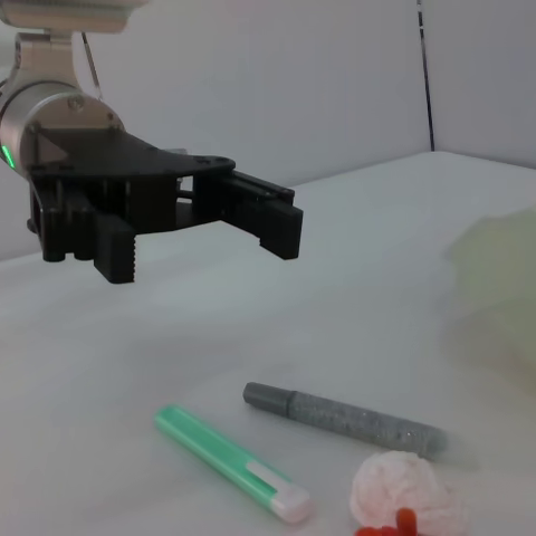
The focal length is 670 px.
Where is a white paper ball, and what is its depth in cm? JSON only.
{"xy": [404, 494], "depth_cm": 28.1}
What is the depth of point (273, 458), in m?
0.332
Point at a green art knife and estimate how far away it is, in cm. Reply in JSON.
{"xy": [227, 462], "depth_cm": 31.8}
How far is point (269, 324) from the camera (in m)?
0.478
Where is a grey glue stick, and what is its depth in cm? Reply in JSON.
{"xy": [346, 418], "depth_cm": 33.3}
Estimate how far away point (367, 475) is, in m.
0.295
